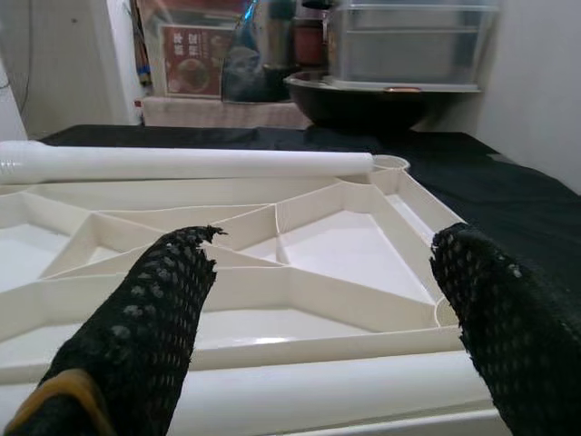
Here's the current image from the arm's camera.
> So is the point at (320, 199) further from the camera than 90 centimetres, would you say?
no
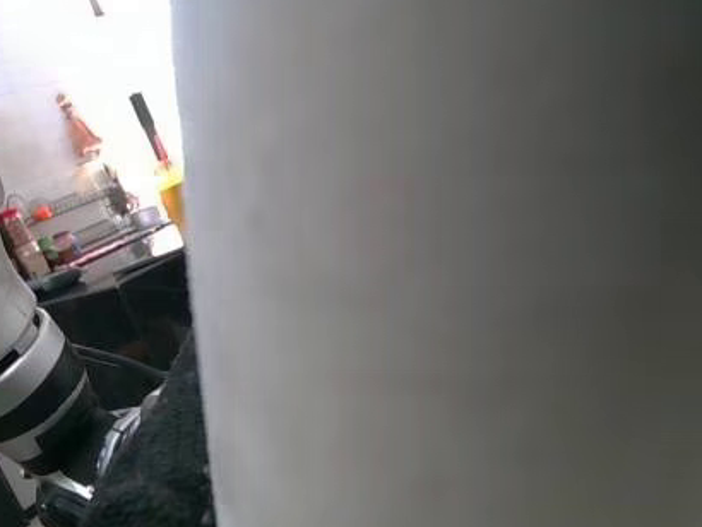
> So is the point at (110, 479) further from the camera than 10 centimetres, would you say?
no
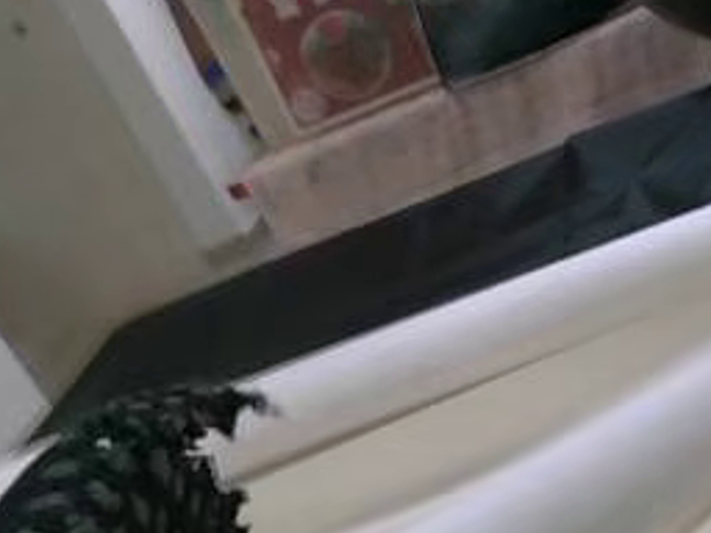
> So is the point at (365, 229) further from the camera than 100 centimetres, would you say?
no
